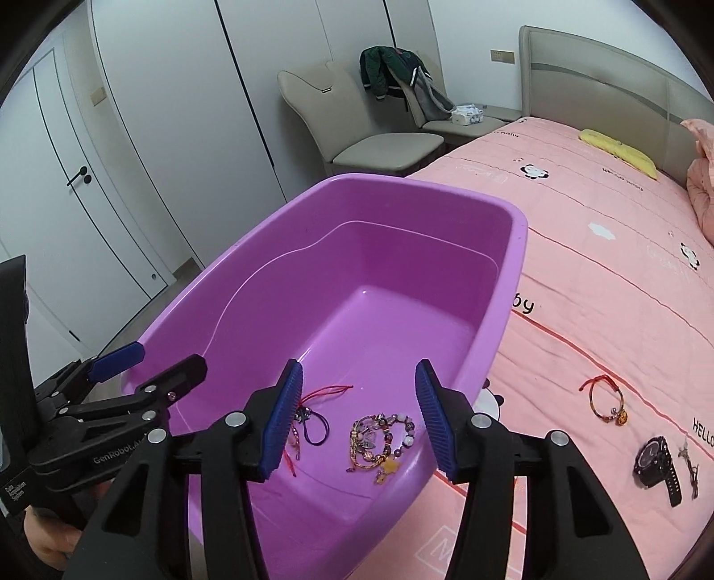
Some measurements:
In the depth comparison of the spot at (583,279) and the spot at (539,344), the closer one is the spot at (539,344).
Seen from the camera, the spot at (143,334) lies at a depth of 20 cm.
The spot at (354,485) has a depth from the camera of 25 cm.
